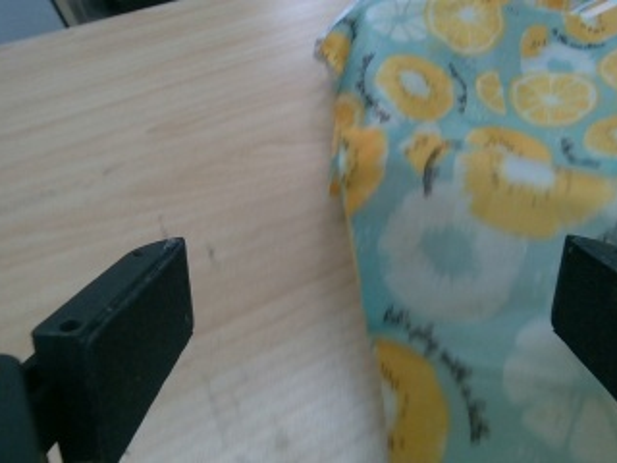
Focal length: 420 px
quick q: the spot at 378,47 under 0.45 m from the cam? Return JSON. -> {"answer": true}
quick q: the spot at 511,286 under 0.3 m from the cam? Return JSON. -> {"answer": true}
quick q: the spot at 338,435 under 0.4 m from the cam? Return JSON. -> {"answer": true}
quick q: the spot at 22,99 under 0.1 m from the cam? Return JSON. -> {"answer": false}
